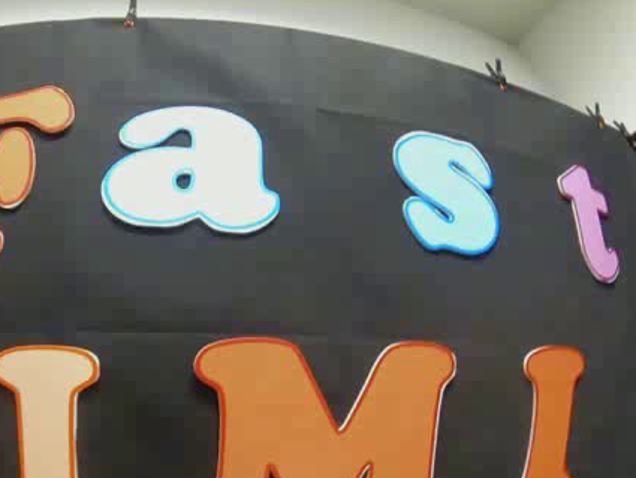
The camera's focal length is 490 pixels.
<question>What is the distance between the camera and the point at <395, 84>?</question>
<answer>around 80 centimetres</answer>
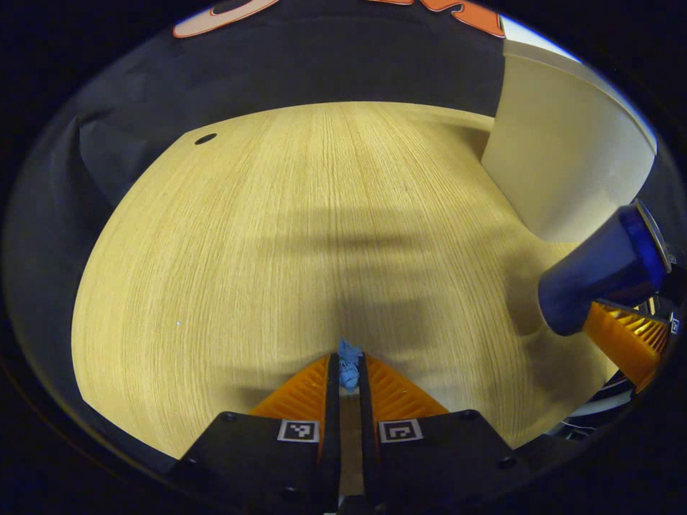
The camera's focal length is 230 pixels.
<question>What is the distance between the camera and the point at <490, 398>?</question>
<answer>around 10 centimetres</answer>
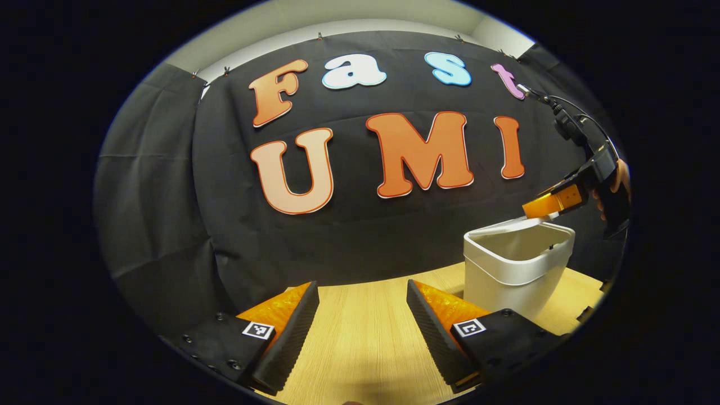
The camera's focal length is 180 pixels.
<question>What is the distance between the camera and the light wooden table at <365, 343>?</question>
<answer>around 31 centimetres</answer>
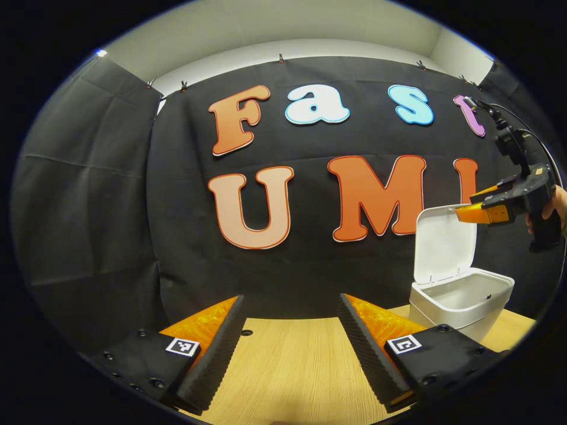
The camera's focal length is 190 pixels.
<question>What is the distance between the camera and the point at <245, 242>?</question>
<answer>around 63 centimetres</answer>
